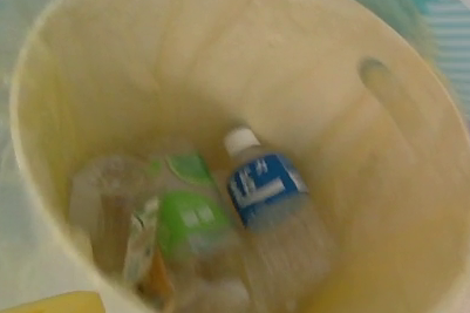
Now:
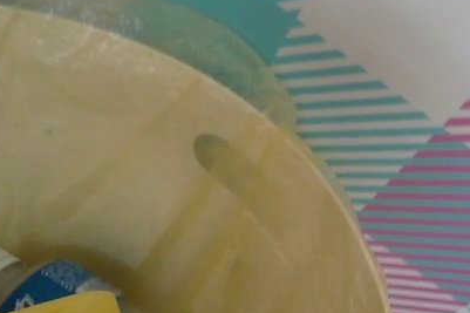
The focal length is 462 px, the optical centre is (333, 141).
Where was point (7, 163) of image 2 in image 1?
[244, 63]
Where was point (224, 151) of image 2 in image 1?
[381, 72]
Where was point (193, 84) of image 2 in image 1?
[371, 24]
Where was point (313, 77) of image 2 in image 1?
[450, 28]
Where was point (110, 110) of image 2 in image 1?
[314, 35]
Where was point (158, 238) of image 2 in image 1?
[322, 131]
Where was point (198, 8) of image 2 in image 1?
out of view
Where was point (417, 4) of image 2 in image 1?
out of view
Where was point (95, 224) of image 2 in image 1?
[282, 115]
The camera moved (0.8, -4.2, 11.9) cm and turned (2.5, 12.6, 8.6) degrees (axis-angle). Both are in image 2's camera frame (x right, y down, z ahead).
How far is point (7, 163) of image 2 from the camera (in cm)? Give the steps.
In image 1: (244, 63)
Lens distortion: small
Without the rotation = (244, 63) rotated by (-2.5, -12.6, -8.6) degrees = (123, 102)
Disparity in x = 123 - 7 = 116 px
Pixels from centre = 123 - 333 = -210 px
Depth = (focal length × move right - pixels from centre × move ahead) / disparity = (462 × 0.8 - (-210) × 11.9) / 116 = (369.6 - (-2499)) / 116 = 2868.6 / 116 = 24.7 cm
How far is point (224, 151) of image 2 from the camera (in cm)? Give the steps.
In image 1: (381, 72)
Lens distortion: small
Without the rotation = (381, 72) rotated by (-2.5, -12.6, -8.6) degrees = (270, 94)
Disparity in y = 94 - 151 = -57 px
Pixels from centre = 94 - 141 = -47 px
Depth = (focal length × move down - pixels from centre × move ahead) / disparity = (462 × (-4.2) - (-47) × 11.9) / (-57) = (-1940.4 - (-559.3)) / (-57) = -1381.1 / (-57) = 24.2 cm
